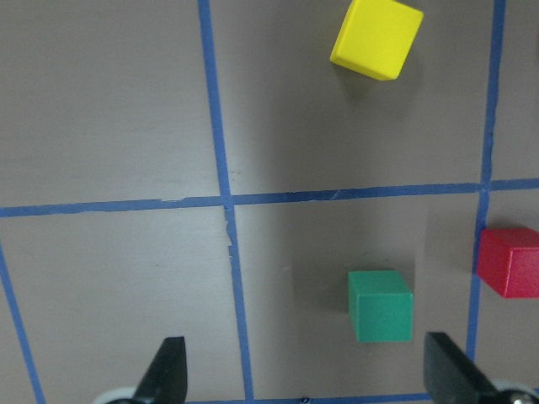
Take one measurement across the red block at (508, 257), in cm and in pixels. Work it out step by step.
Real size ≈ 6.3 cm
Opposite edges: (508, 229), (508, 297)
Apparent size = 297 − 229 = 68 px
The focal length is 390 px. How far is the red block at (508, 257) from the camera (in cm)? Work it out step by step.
Depth = focal length × real size ÷ apparent size = 390 × 6.3 ÷ 68 = 36.1 cm
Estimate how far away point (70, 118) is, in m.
0.36
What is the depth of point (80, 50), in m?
0.34
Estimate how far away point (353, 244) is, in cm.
38.2
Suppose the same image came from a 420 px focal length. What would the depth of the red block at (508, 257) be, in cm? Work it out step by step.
Depth = focal length × real size ÷ apparent size = 420 × 6.3 ÷ 68 = 38.9 cm
